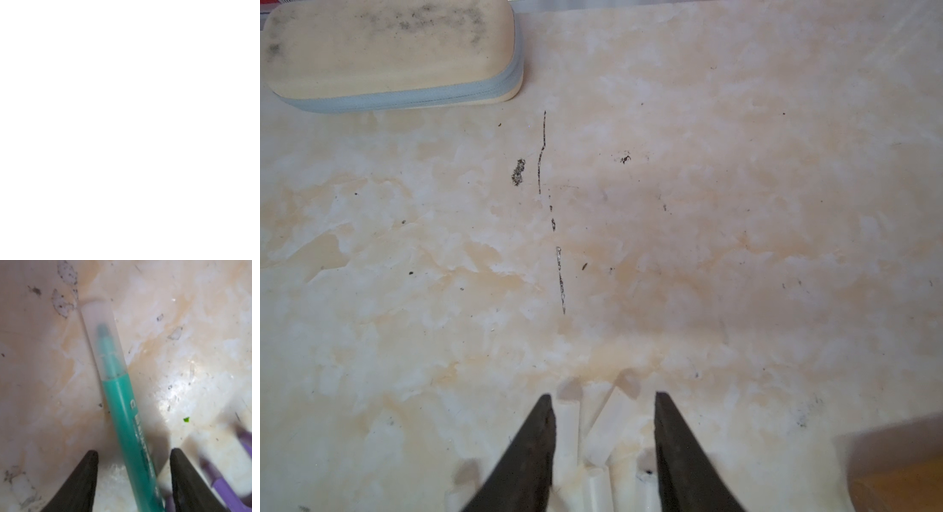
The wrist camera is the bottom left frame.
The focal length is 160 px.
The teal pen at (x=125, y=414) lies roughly 3 centimetres from the fingertips.
